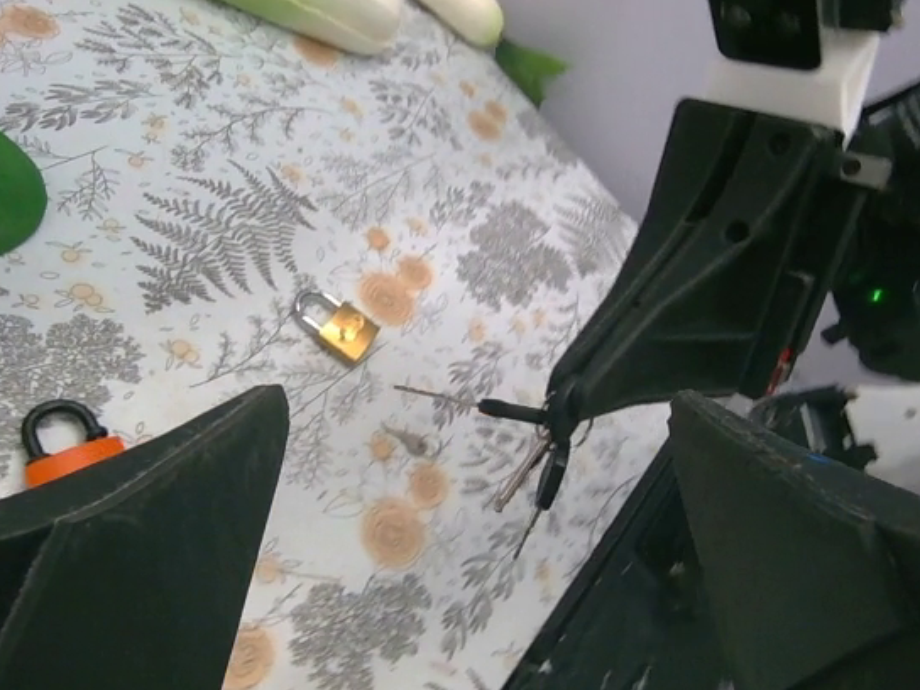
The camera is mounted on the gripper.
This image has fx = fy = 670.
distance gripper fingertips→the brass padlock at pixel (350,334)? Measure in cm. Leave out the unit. 30
